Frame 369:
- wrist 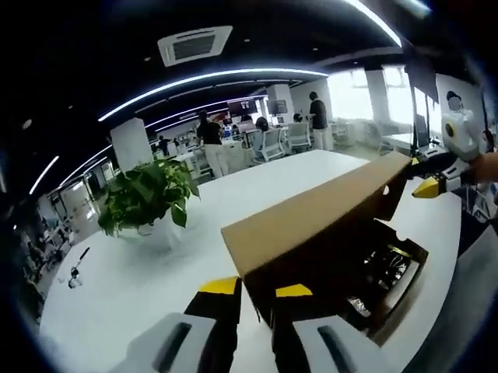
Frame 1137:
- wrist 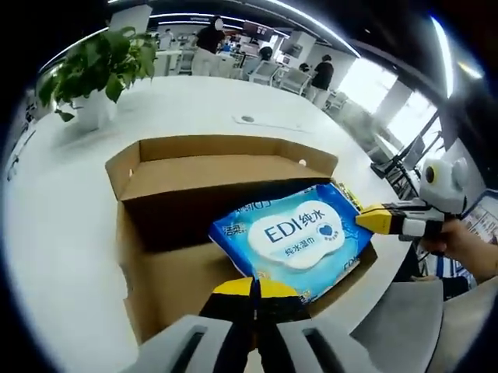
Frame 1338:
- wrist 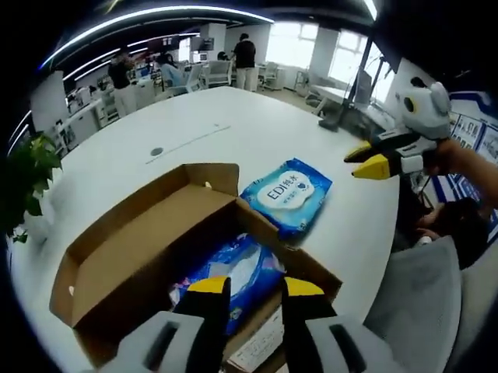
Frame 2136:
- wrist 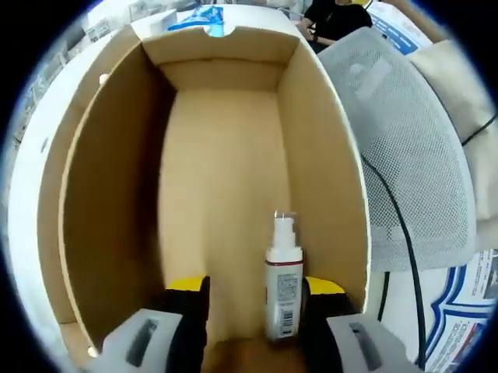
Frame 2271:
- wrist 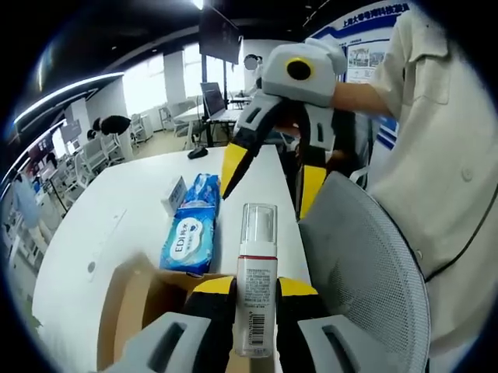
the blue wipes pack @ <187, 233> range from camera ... 0.33 m
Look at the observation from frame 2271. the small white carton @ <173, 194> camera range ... 0.42 m
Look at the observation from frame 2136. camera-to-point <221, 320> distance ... 0.12 m
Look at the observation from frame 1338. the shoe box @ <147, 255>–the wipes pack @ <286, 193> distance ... 0.22 m
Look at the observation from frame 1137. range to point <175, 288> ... 0.16 m
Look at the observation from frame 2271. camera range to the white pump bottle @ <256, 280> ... 0.10 m
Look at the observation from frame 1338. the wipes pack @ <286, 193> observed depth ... 0.27 m
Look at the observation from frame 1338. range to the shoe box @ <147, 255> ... 0.13 m
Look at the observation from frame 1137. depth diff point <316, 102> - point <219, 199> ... 2.75 m
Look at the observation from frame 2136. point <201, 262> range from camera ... 0.13 m
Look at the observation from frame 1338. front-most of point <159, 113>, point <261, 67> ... point <159, 113>
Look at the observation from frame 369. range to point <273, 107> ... 3.24 m
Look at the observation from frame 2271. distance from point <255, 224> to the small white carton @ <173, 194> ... 0.38 m
